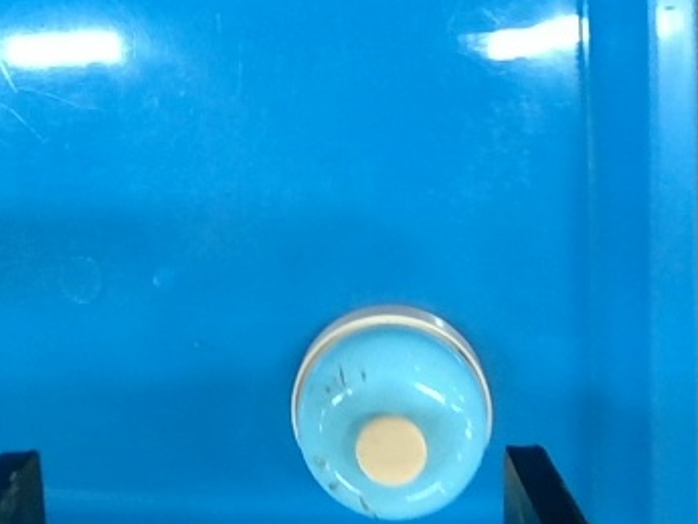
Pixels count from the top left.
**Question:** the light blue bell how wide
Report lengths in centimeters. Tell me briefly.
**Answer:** Looks like 5.9 cm.

